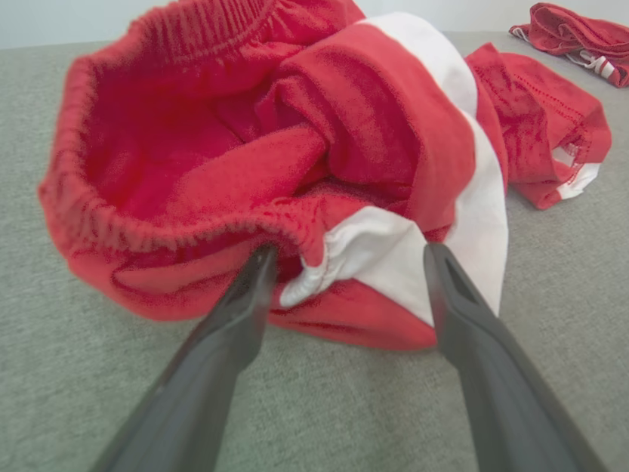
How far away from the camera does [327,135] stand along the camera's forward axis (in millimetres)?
127

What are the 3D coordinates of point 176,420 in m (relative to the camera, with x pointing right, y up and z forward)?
(-0.023, -0.031, 0.063)

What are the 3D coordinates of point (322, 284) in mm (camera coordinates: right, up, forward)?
(3, -15, 116)

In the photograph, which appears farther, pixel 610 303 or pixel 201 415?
pixel 610 303

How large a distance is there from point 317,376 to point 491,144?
0.12 m

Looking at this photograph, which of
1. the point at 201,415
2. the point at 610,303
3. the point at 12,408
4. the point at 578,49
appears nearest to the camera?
the point at 201,415

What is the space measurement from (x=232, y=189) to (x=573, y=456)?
103 mm

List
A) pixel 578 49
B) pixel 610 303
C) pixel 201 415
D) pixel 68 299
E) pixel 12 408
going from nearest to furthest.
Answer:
1. pixel 201 415
2. pixel 12 408
3. pixel 68 299
4. pixel 610 303
5. pixel 578 49

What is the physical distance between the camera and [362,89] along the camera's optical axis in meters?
0.12

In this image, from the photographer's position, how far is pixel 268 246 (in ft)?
0.34

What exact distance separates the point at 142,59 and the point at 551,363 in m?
0.18

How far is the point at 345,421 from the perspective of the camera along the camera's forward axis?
0.12 m

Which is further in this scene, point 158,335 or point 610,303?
point 610,303

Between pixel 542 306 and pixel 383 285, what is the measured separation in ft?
0.27

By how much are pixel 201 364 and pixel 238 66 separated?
10.2 centimetres

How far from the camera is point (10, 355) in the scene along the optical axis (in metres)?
0.12

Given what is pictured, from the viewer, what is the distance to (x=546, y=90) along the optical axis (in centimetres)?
18.6

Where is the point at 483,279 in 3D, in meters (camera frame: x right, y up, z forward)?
(0.068, -0.018, 0.142)

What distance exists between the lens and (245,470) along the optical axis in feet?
0.35

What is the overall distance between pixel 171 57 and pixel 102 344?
0.313 ft

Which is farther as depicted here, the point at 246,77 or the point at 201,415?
the point at 246,77

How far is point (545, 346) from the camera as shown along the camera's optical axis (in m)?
0.14

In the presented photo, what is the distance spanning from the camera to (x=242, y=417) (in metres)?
0.11
